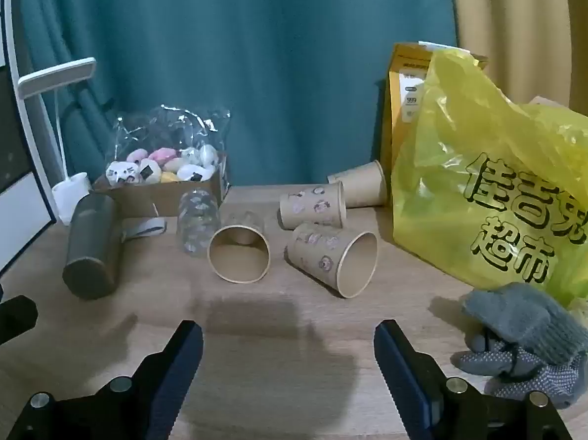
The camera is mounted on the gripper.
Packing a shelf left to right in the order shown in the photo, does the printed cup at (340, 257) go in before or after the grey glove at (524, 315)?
before

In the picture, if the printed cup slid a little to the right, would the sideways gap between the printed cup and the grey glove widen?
no

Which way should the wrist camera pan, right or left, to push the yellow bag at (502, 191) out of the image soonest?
left

